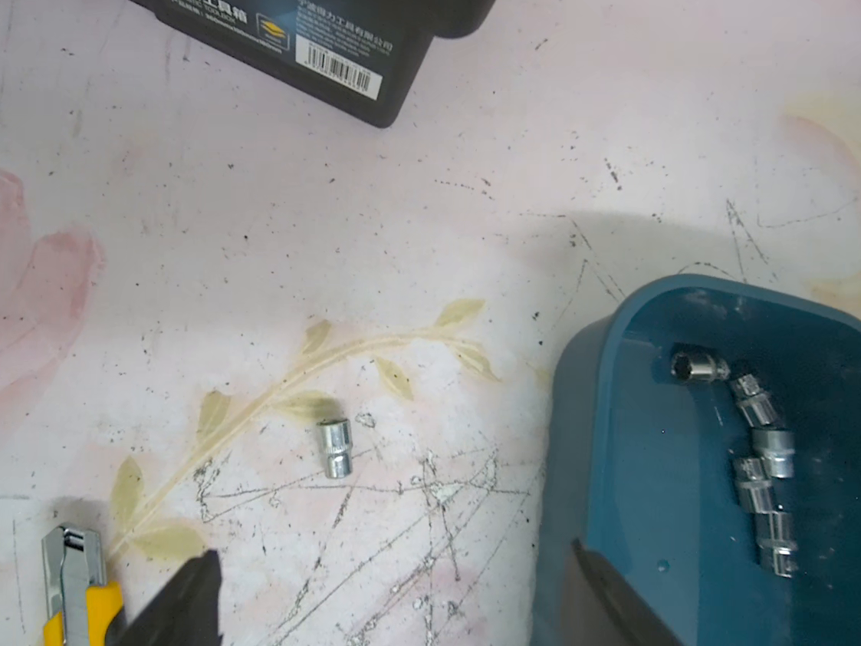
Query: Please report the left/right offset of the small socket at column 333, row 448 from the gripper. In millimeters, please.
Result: Around 27 mm to the left.
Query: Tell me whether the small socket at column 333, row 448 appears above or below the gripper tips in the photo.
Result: In the photo, the small socket at column 333, row 448 is above the gripper tips.
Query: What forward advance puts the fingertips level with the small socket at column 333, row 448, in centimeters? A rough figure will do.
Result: Approximately 11 cm.
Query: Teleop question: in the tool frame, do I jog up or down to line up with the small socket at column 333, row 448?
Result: It's down.
